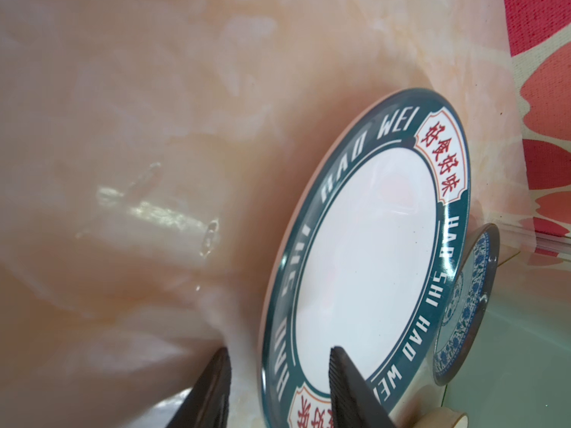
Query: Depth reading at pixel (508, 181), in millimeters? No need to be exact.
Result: 325
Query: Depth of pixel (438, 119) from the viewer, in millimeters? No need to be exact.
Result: 135
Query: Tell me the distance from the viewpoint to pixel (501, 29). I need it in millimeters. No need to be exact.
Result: 208
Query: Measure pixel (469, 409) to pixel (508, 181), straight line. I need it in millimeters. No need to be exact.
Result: 267
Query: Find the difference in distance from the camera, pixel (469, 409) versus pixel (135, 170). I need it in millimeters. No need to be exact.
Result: 251
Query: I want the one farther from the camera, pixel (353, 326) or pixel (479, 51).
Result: pixel (479, 51)
